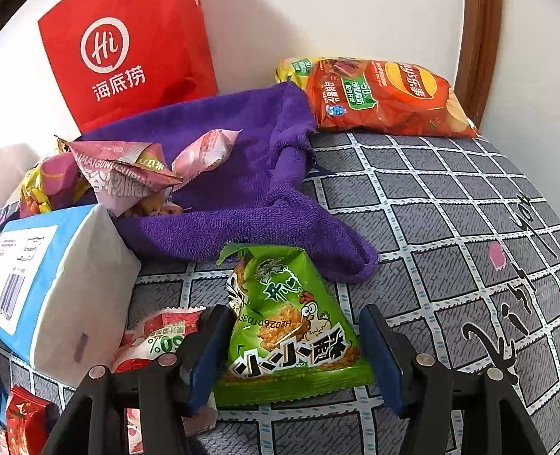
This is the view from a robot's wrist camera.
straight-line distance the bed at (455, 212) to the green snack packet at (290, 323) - 145 mm
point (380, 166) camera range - 192 mm
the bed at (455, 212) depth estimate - 151 mm
